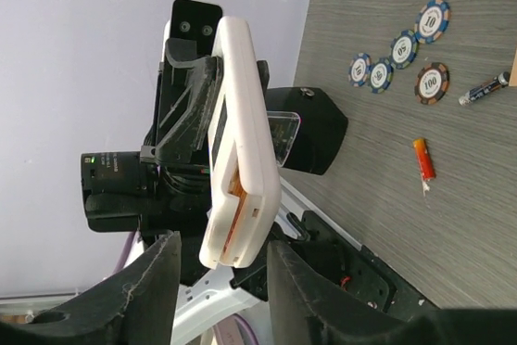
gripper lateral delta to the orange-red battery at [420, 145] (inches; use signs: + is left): -7.5
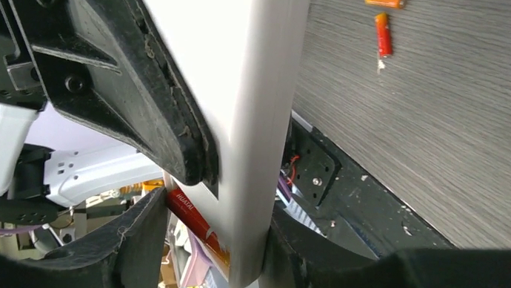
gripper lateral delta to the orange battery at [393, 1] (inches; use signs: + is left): -6.6
